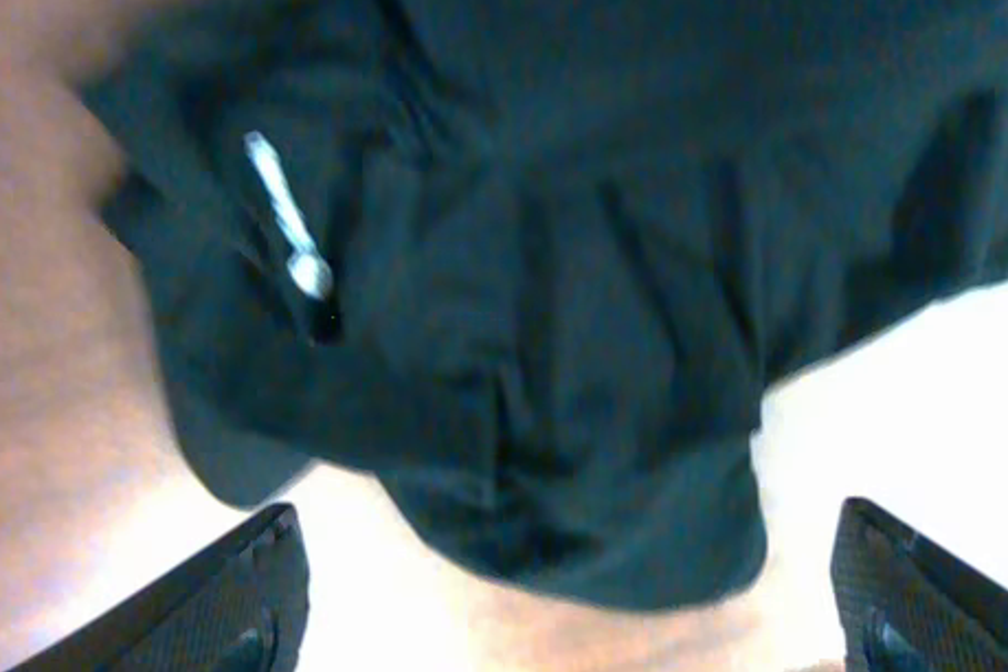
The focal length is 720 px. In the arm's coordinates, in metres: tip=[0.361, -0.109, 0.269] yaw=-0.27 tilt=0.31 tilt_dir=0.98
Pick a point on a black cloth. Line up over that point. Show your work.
Black cloth: at (677, 124)
Going straight down, the gripper lands at: (519, 268)
Error right in the image: about 0.077 m
Error up in the image: about 0.072 m
Image right, in the arm's axes = (cos(yaw), sin(yaw)) = (cos(-0.27), sin(-0.27)) = (0.964, -0.267)
Image up, in the arm's axes = (-sin(yaw), cos(yaw)) = (0.267, 0.964)
Move = error right * image right + error up * image up = 0.077 * (0.964, -0.267) + 0.072 * (0.267, 0.964) = (0.093, 0.049) m
New position = tip + move = (0.361, -0.109) + (0.093, 0.049) = (0.454, -0.060) m
Distance to move = sqrt(0.093^2 + 0.049^2) = 0.105 m
Lined up to begin with (within 0.02 m)? 0.105 >= 0.02, so no
